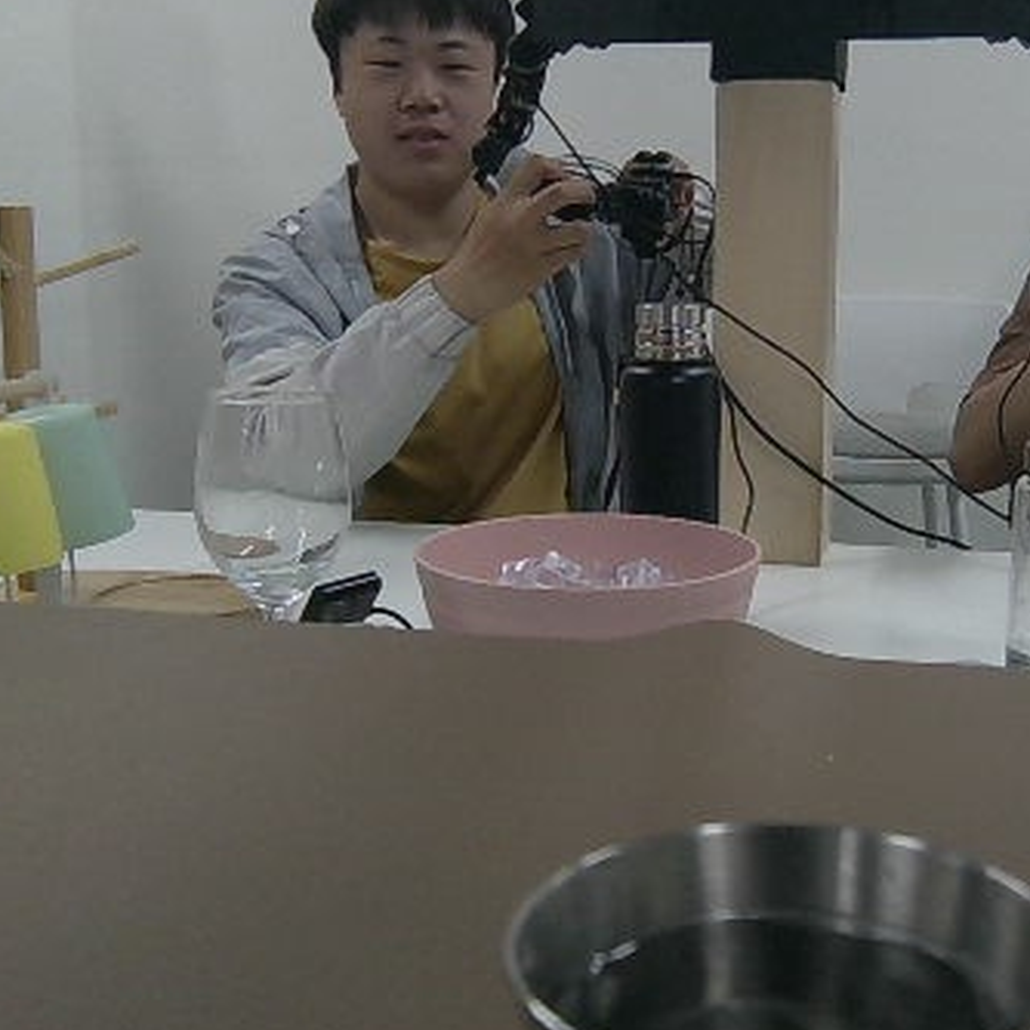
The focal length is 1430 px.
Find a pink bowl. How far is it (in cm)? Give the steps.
Location: (575, 612)
Endpoints: (420, 575), (753, 575)
Apparent span = 753 - 420 = 333 px
True span: about 17.7 cm
Depth = focal length * true span / apparent span = 1430 * 17.7 / 333 = 76.0 cm
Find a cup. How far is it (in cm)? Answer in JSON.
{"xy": [772, 1009], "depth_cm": 23.3}
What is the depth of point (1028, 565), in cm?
78.2
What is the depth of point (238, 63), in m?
2.53
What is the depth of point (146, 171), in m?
2.59
